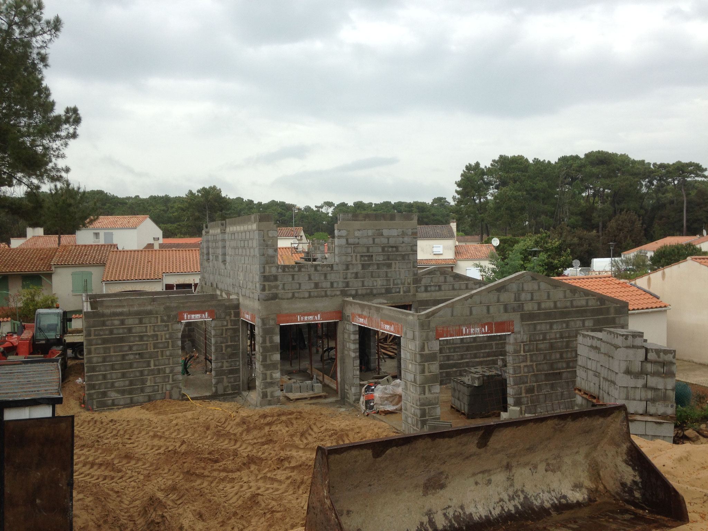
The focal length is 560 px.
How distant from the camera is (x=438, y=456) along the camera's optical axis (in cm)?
625

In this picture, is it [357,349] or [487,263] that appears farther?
[487,263]

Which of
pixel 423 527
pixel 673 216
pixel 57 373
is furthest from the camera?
pixel 673 216

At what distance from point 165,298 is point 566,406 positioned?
495 inches

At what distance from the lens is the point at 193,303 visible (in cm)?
1684

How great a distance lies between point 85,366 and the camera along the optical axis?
15312 mm

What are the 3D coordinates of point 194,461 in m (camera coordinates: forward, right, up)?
(12.11, -3.47, -4.26)

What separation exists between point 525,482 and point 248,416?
32.6 feet

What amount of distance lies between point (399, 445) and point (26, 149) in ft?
73.4

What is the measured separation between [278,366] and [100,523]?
7753 millimetres

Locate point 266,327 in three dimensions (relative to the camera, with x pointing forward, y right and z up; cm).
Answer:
(1592, -251, -178)

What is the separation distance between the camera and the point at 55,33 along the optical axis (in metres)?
23.0

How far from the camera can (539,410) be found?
1407cm

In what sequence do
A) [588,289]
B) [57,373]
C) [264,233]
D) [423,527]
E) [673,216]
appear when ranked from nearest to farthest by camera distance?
[423,527] → [57,373] → [264,233] → [588,289] → [673,216]

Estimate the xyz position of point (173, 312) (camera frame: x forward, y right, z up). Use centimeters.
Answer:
(1636, -532, -139)

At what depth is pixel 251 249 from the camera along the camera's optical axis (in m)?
16.5

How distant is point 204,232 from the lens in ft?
76.2

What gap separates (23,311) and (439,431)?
96.4 ft

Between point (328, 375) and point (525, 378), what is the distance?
766 cm

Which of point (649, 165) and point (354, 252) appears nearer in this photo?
point (354, 252)

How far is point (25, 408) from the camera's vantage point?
7250 millimetres

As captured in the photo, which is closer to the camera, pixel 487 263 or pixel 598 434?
pixel 598 434

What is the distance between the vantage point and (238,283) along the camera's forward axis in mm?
18047
